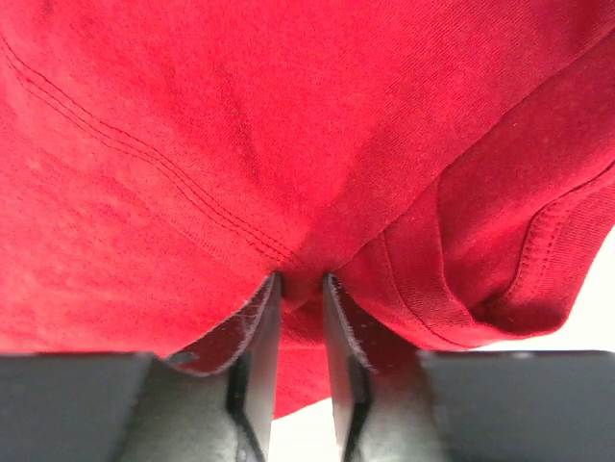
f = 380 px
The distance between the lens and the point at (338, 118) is 118 mm.
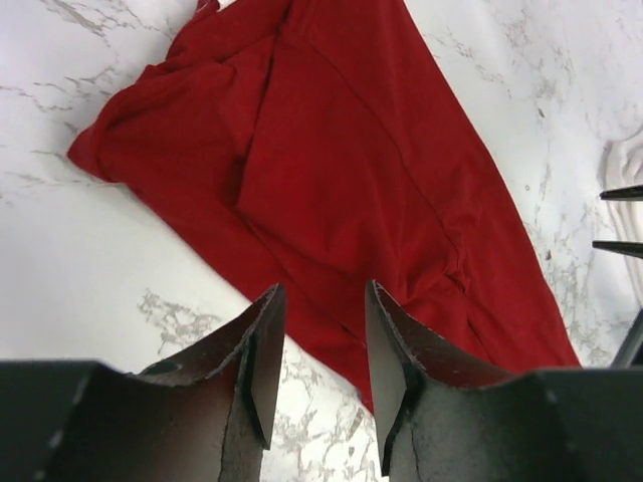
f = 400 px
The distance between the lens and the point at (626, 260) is 529 mm.
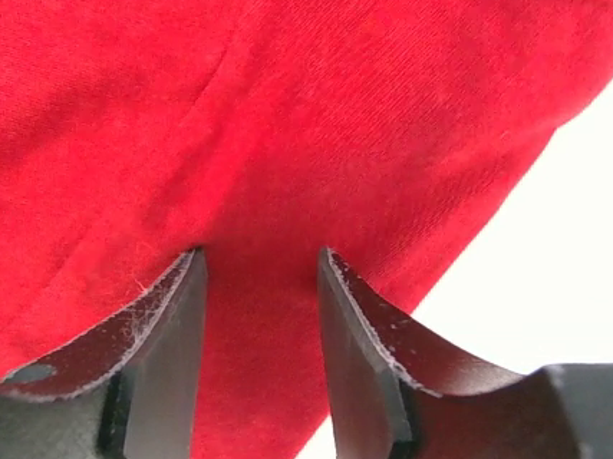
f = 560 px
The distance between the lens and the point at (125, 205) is 148 mm.
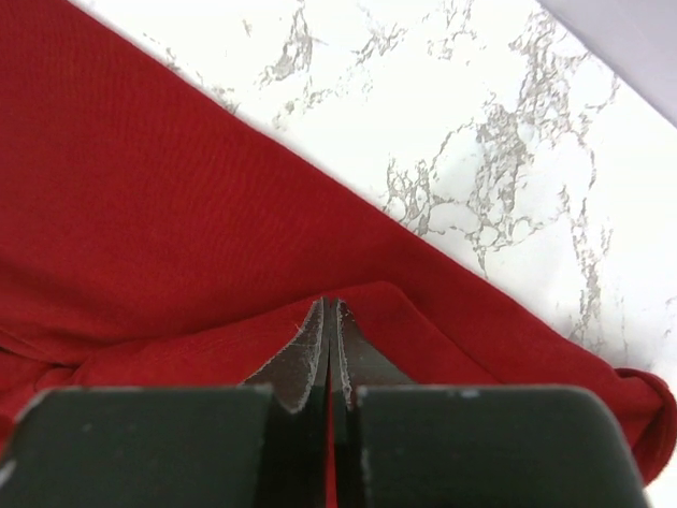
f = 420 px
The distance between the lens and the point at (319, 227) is 172 mm.
